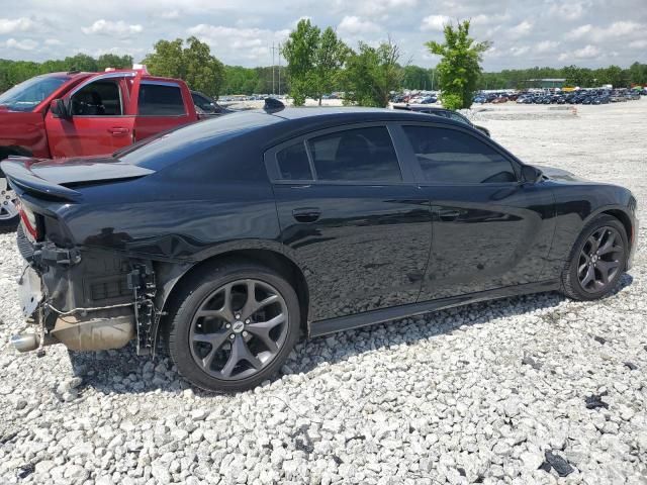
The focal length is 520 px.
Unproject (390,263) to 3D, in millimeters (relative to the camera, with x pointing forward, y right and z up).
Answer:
(3422, 439, -135)

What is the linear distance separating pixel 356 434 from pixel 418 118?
215 cm

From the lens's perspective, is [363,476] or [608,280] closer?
[363,476]

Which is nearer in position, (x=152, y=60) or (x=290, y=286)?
(x=290, y=286)

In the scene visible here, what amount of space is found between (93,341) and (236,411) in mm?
865

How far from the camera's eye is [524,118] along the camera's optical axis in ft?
122

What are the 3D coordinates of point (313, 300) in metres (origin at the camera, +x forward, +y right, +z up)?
(3.26, -0.06, -0.36)

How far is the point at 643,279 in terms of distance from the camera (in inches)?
201

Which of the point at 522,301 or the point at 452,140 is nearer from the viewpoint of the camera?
the point at 452,140

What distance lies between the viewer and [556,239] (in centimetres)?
412

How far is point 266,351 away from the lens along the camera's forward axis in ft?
10.4

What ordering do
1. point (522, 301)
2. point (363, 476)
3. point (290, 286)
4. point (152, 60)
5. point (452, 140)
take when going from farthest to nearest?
point (152, 60) > point (522, 301) > point (452, 140) > point (290, 286) > point (363, 476)

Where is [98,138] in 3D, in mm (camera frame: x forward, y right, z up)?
(6898, -2964, 1365)

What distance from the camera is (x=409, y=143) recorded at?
3.57m

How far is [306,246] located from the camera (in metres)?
3.08

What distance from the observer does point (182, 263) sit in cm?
277

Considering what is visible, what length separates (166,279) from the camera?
2.77m

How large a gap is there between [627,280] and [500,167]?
218 cm

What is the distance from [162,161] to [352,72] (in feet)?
100

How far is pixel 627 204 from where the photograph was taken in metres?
4.47

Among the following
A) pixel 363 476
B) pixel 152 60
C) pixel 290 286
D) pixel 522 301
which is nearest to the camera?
pixel 363 476

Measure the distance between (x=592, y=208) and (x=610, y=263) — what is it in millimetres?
598

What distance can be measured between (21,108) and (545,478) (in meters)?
7.13
